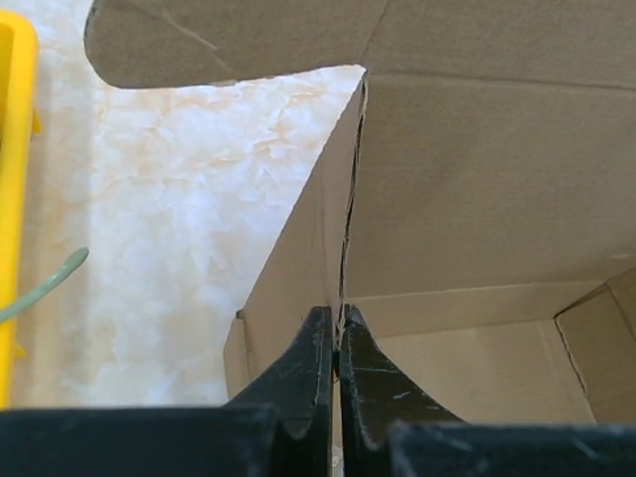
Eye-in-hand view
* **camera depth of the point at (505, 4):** 10.8cm.
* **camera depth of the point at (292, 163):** 39.2cm.
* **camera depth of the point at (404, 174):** 16.4cm.
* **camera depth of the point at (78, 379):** 28.6cm.
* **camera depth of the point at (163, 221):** 34.3cm.
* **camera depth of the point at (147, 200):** 34.8cm.
